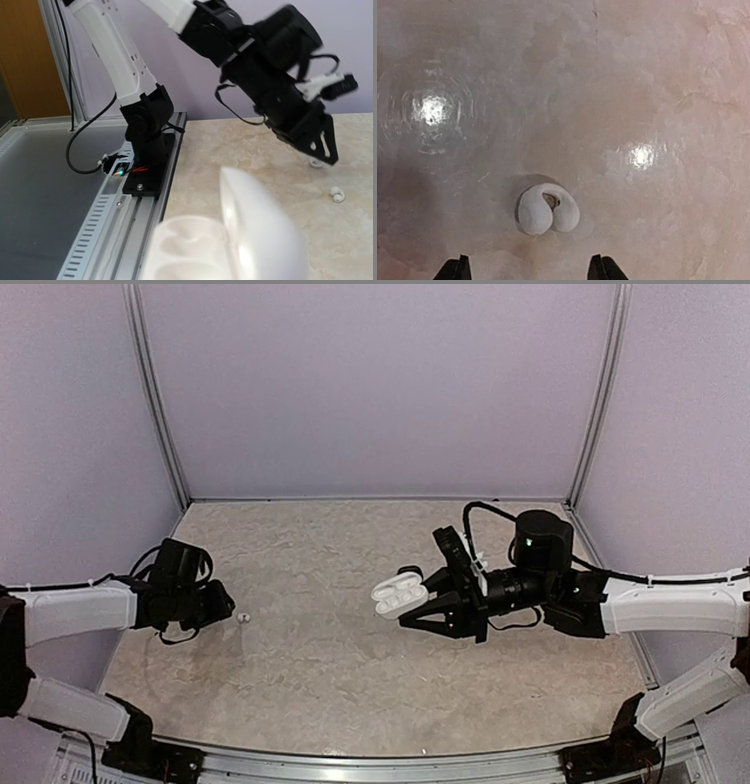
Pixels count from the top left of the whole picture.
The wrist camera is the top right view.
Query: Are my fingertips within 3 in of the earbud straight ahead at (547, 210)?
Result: yes
